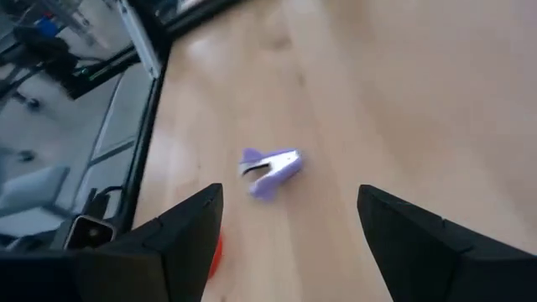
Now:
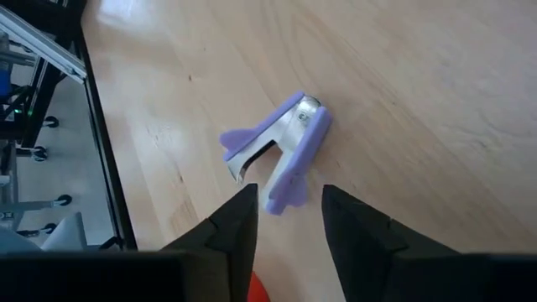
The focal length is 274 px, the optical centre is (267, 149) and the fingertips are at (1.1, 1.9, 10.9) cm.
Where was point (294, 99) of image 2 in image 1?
[289, 149]
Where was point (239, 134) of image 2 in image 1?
[254, 152]
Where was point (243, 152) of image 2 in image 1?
[250, 163]
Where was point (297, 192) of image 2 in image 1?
[270, 193]
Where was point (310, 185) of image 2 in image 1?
[277, 193]
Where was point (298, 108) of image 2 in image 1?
[289, 154]
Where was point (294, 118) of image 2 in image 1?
[284, 157]
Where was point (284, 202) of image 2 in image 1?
[261, 193]
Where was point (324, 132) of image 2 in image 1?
[294, 171]
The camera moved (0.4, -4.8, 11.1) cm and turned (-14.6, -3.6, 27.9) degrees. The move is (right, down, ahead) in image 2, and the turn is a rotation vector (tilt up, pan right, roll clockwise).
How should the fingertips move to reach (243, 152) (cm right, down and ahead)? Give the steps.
Match in image 1: (250, 163)
Lens distortion: small
Without the rotation = (250, 163) rotated by (14.6, 3.6, -27.9) degrees = (258, 98)
Parallax in y = 98 - 152 = -54 px
Pixels from centre = 98 - 149 = -51 px
Depth = (focal length × move down - pixels from centre × move ahead) / parallax = (274 × (-4.8) - (-51) × 11.1) / (-54) = (-1315.2 - (-566.1)) / (-54) = -749.1 / (-54) = 13.9 cm
Right of the camera = (x - centre x) × depth / focal length = (243 - 267) × 13.9 / 274 = -1.2 cm
Down from the camera = (y - centre y) × depth / focal length = (152 - 149) × 13.9 / 274 = 0.2 cm
From the fingertips = (right, down, depth) - fingertips = (-1.2, 0.2, 13.9) - (1.1, 1.9, 10.9) = (-2.3, -1.7, 3.0) cm
Between the fingers? no
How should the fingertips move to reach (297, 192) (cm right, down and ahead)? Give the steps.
Match in image 1: (270, 193)
Lens distortion: small
Without the rotation = (270, 193) rotated by (14.6, 3.6, -27.9) degrees = (290, 115)
Parallax in y = 115 - 192 = -77 px
Pixels from centre = 115 - 149 = -34 px
Depth = (focal length × move down - pixels from centre × move ahead) / parallax = (274 × (-4.8) - (-34) × 11.1) / (-77) = (-1315.2 - (-377.4)) / (-77) = -937.8 / (-77) = 12.2 cm
Right of the camera = (x - centre x) × depth / focal length = (297 - 267) × 12.2 / 274 = 1.3 cm
Down from the camera = (y - centre y) × depth / focal length = (192 - 149) × 12.2 / 274 = 1.9 cm
From the fingertips = (right, down, depth) - fingertips = (1.3, 1.9, 12.2) - (1.1, 1.9, 10.9) = (0.2, 0.0, 1.3) cm
Between the fingers? maybe
